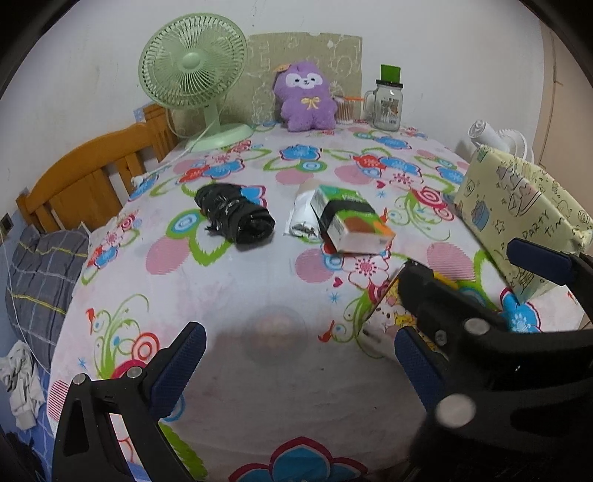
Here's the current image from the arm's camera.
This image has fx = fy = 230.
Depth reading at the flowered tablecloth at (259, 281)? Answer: About 18.8 cm
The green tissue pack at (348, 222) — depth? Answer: About 17.9 cm
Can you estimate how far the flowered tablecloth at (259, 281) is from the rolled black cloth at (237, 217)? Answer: About 6.2 cm
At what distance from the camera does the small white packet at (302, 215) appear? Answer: About 21.8 cm
